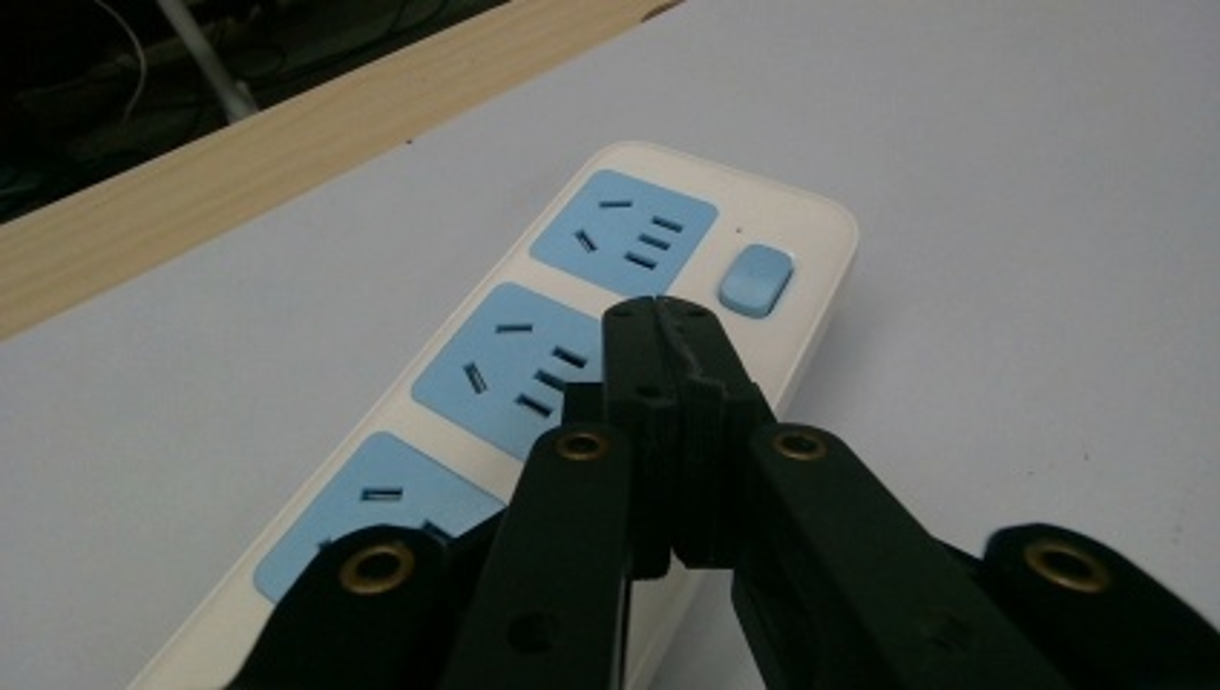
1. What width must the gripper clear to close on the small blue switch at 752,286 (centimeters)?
1.2 centimeters
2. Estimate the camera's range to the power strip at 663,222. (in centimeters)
15.0 centimeters
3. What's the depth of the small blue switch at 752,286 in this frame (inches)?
5.3 inches
